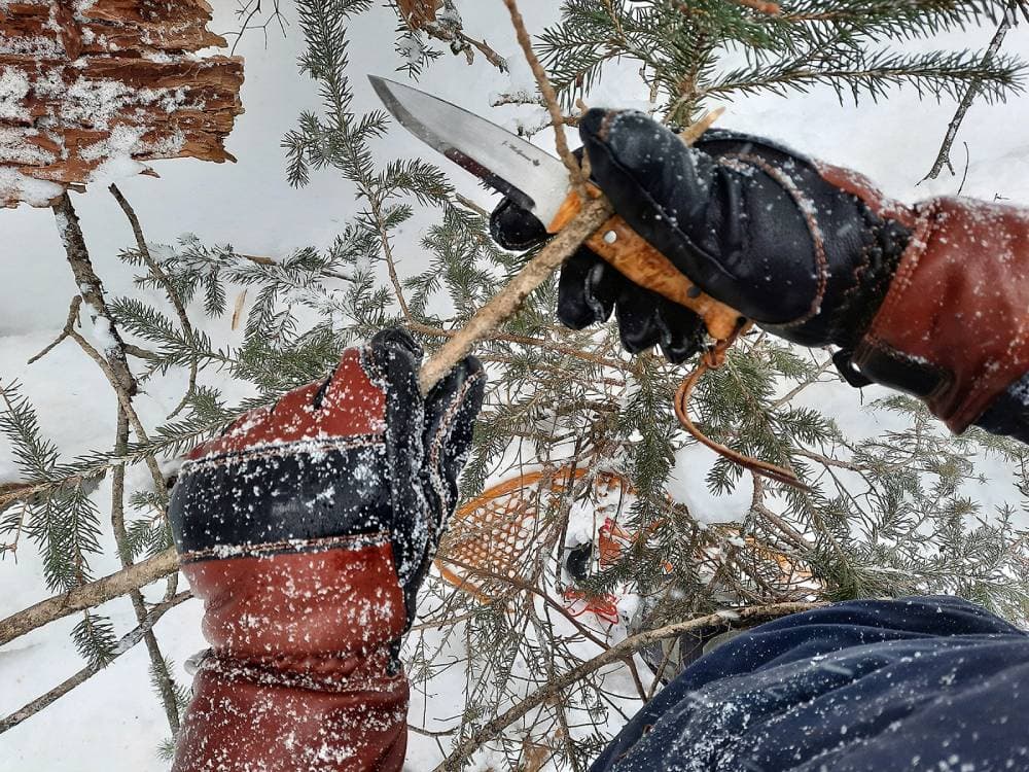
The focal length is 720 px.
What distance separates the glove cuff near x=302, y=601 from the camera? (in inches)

That's 13.9 in.

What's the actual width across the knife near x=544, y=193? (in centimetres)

Somewhere near 2.8 cm.

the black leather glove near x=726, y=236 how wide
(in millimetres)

It measures about 107 mm.

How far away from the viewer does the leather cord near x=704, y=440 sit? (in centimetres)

Approximately 39.9 cm.

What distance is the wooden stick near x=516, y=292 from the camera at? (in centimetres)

Around 37.3 cm.

